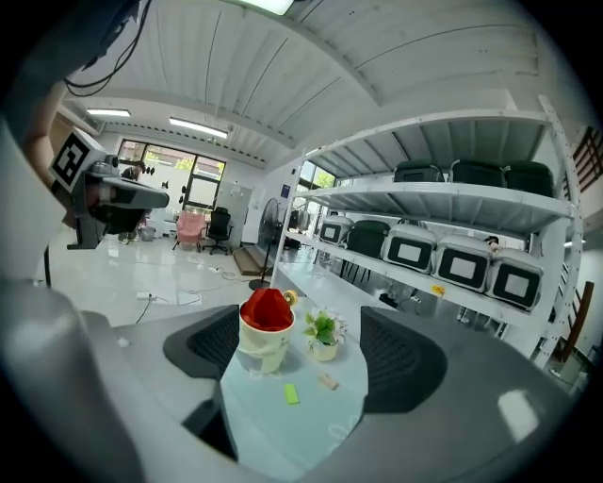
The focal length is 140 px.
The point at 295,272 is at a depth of 1.41 m.
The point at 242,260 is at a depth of 2.95 m.
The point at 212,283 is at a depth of 1.89 m.
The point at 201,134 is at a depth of 2.70 m.
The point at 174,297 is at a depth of 1.28 m.
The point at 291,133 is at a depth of 2.43 m.
